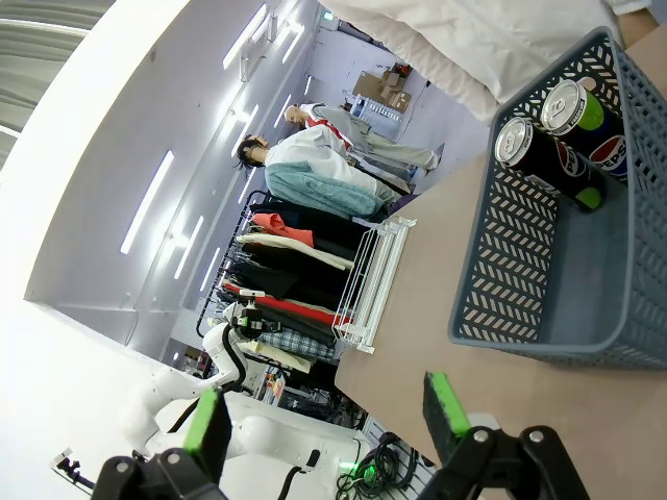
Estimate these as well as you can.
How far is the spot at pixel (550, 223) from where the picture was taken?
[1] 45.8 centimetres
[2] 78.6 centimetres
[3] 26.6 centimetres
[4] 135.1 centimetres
[1] 45.8 centimetres
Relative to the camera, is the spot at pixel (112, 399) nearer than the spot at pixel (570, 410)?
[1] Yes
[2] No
[2] No
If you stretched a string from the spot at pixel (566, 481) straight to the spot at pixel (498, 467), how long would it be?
2.4 centimetres
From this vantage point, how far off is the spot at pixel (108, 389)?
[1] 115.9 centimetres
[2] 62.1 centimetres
[1] 115.9 centimetres
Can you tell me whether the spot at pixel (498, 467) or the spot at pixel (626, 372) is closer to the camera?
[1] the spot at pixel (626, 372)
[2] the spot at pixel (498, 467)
[2] the spot at pixel (498, 467)
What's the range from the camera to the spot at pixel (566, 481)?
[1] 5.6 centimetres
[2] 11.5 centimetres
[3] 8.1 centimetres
[3] 8.1 centimetres
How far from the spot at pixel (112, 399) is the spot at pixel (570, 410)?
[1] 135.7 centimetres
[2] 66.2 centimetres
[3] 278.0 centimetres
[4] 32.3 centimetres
[1] 135.7 centimetres
